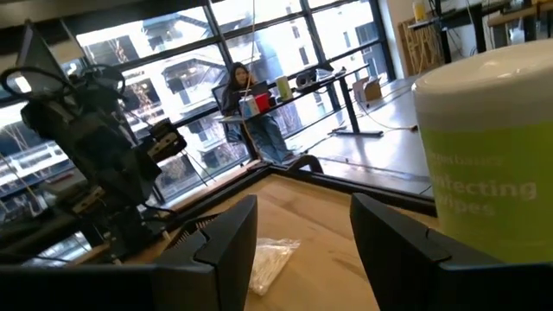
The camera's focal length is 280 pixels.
Input: Give the depth of the surface at (x=353, y=59) relative to the camera.
Output: 4.45m
Input: Give the depth of the surface at (x=98, y=234) relative to the camera.
Output: 0.92m
Input: Give the depth of the surface at (x=9, y=123) relative to the camera.
Output: 2.66m
